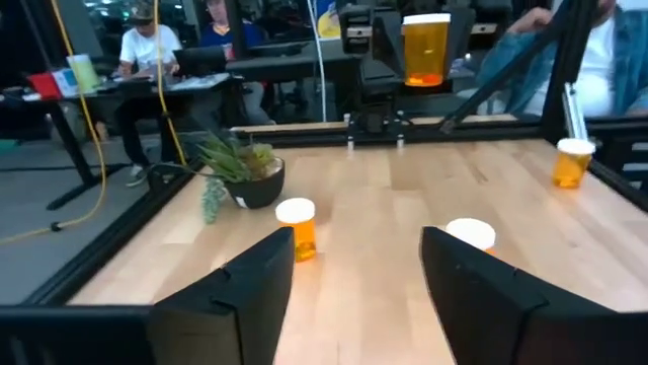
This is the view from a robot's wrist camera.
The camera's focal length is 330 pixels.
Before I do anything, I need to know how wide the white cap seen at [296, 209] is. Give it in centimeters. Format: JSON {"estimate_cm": 4.5}
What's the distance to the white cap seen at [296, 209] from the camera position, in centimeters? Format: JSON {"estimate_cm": 38.5}
